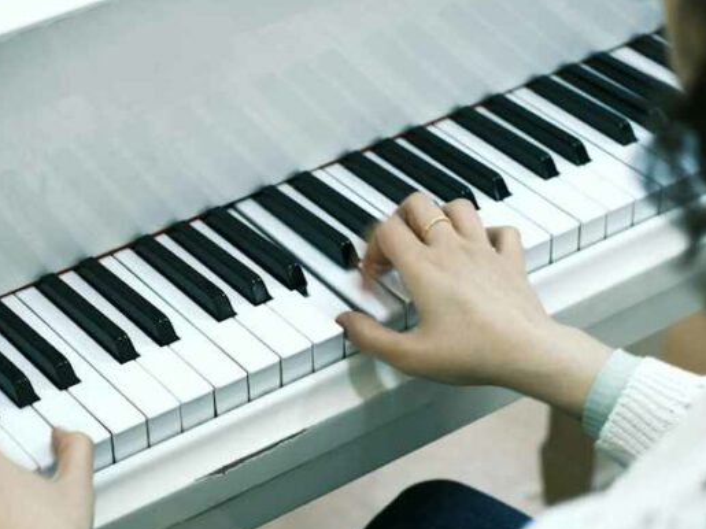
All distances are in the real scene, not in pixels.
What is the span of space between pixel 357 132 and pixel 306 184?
3.2 inches

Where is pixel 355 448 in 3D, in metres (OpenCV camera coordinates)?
(0.00, 0.16, 1.43)

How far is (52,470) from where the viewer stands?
1259 millimetres

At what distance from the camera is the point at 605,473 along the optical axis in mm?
2387

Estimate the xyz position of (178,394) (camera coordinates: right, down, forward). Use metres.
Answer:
(-0.14, 0.10, 1.32)

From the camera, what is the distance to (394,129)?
164 cm

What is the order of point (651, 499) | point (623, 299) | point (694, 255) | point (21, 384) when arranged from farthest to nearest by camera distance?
point (623, 299)
point (21, 384)
point (694, 255)
point (651, 499)

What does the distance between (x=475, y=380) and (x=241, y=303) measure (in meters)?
0.21

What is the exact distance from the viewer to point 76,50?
1.35 metres

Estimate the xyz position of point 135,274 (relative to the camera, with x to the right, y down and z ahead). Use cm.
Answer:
(-19, 1, 146)

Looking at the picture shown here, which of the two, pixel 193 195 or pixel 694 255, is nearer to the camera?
pixel 694 255

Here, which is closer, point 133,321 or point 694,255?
point 694,255

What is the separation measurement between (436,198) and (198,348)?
1.01ft

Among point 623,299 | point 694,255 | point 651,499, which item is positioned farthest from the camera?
point 623,299

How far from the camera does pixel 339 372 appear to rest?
1388 millimetres

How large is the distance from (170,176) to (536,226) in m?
0.33

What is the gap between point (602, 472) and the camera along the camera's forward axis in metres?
2.38

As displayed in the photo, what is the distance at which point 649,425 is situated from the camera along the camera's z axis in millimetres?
1333

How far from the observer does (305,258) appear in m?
1.48

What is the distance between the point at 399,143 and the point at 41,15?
45cm

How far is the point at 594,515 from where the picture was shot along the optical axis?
2.50 ft

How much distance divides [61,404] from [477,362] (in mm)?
332

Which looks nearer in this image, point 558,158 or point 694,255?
point 694,255
